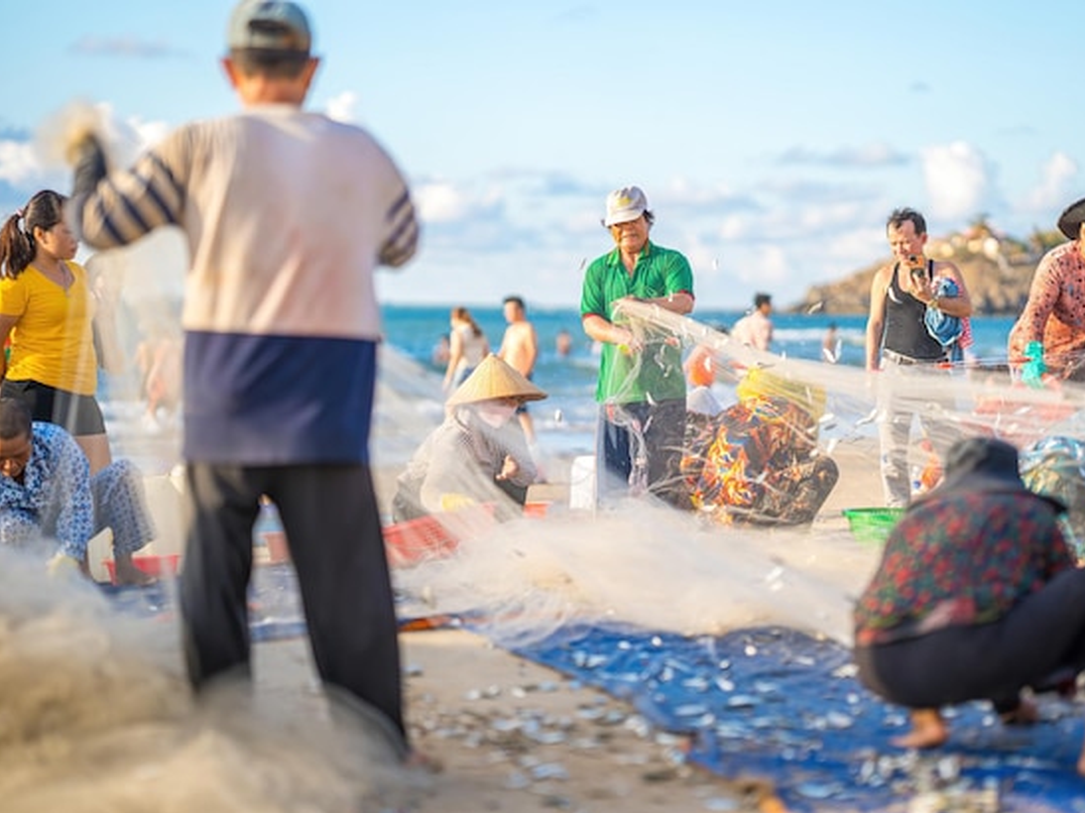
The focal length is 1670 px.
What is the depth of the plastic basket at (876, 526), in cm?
800.0
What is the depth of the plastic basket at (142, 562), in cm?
778.1
